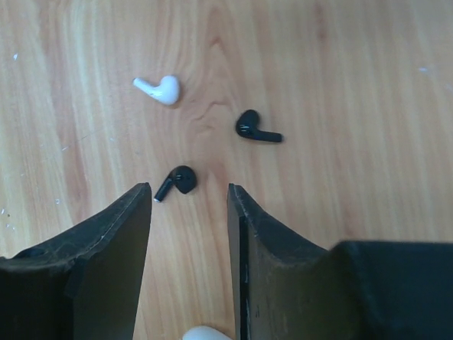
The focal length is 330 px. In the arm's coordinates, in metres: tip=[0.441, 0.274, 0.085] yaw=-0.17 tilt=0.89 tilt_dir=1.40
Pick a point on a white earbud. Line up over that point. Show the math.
White earbud: pixel (164, 93)
Where the gripper would land: (191, 183)
Offset right in the image ≈ -0.016 m
Offset up in the image ≈ 0.057 m
Image right, in the arm's axes = (cos(yaw), sin(yaw)) = (cos(-0.17), sin(-0.17)) = (0.986, -0.169)
Image up, in the arm's axes = (-sin(yaw), cos(yaw)) = (0.169, 0.986)
Move = offset right * image right + offset up * image up = -0.016 * (0.986, -0.169) + 0.057 * (0.169, 0.986) = (-0.006, 0.059) m
Target = tip + move = (0.441, 0.274) + (-0.006, 0.059) = (0.435, 0.333) m
Length of the move = sqrt((-0.006)^2 + 0.059^2) = 0.059 m
Lined up to begin with (within 0.02 m)? 0.059 >= 0.02, so no
